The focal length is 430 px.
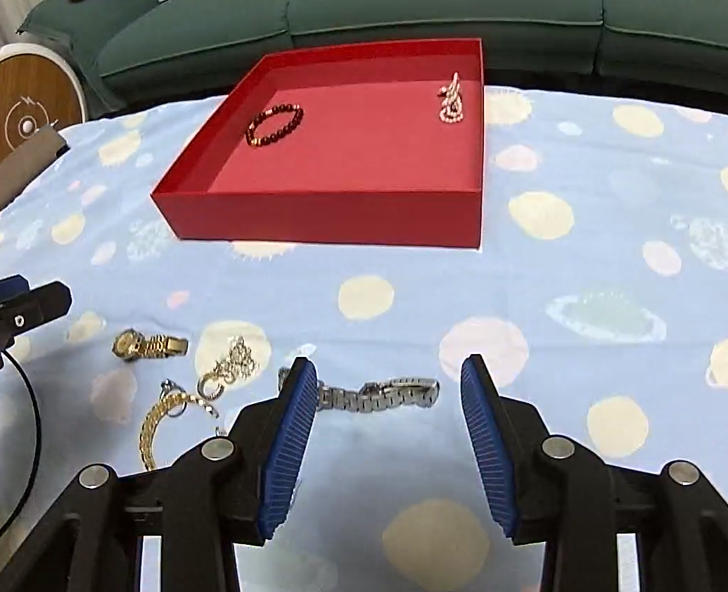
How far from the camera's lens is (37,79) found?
891 millimetres

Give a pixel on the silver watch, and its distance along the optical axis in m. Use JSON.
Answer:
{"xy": [380, 396], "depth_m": 0.225}

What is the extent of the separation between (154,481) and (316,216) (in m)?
0.219

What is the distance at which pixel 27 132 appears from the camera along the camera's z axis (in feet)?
3.013

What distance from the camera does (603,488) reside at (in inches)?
2.51

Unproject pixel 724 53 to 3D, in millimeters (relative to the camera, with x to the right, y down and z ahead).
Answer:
(761, -489, 562)

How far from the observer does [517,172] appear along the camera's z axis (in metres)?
0.306

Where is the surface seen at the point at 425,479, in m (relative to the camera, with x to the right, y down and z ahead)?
(0.028, 0.089, 0.195)

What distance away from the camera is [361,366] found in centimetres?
23.9

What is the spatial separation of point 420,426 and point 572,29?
0.861m

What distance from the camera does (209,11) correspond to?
911 millimetres

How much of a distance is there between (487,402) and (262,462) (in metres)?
0.052

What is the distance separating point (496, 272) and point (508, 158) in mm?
115

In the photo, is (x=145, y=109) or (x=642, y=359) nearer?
(x=642, y=359)

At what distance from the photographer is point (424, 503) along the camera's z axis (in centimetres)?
18.8

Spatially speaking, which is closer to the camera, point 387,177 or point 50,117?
point 387,177

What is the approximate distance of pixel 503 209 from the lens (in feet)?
0.940

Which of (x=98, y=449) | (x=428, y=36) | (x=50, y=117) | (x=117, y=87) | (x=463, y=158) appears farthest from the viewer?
(x=117, y=87)
